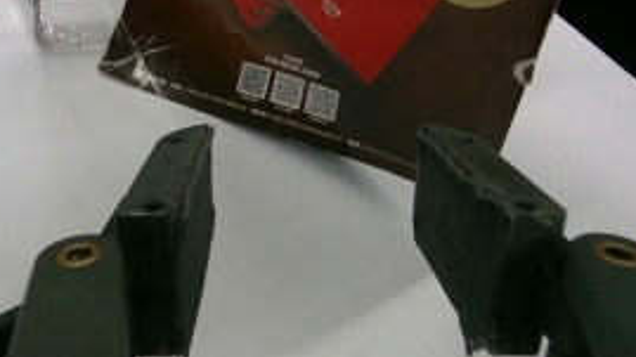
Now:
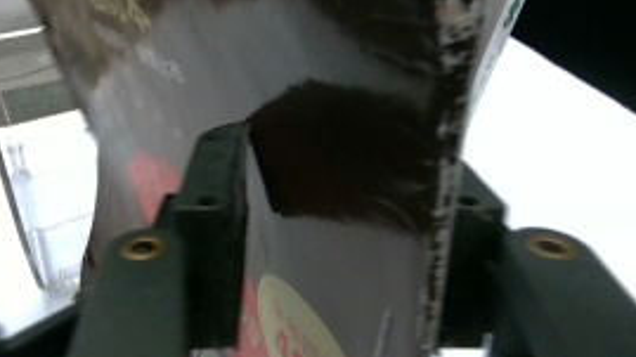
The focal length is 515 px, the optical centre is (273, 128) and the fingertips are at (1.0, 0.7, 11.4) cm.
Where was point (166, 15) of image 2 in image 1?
out of view
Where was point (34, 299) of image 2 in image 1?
[24, 51]
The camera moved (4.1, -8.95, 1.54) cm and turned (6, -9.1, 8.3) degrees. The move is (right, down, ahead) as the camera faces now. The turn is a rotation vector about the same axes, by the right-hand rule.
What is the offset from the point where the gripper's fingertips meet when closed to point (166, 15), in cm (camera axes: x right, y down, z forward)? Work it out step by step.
Same point in image 1: out of view, so can't triangulate
Depth: about 13.4 cm
Right of the camera = (x - centre x) * depth / focal length = (166 - 273) * 13.4 / 515 = -2.8 cm
Down from the camera = (y - centre y) * depth / focal length = (15 - 128) * 13.4 / 515 = -2.9 cm
Offset = (right, down, depth) - fingertips = (-2.8, -2.9, 13.4) - (1.0, 0.7, 11.4) = (-3.8, -3.6, 2.0) cm
Between the fingers? no
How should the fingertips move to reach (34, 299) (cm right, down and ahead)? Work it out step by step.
Same point in image 1: (24, 51)
Lens distortion: small
With the camera's turn undone = (24, 51) rotated by (-6, 9.1, -8.3) degrees = (116, 137)
Shift in y = 137 - 299 = -162 px
Pixels from centre = 137 - 128 = 9 px
Depth = (focal length * move down - pixels from centre * move ahead) / shift = (515 * (-8.95) - 9 * 1.54) / (-162) = (-4609.25 - 13.86) / (-162) = -4623.11 / (-162) = 28.5 cm
Right of the camera: about -13.4 cm
Down from the camera: about 9.5 cm
Offset = (right, down, depth) - fingertips = (-13.4, 9.5, 28.5) - (1.0, 0.7, 11.4) = (-14.4, 8.8, 17.1) cm
Between the fingers? no
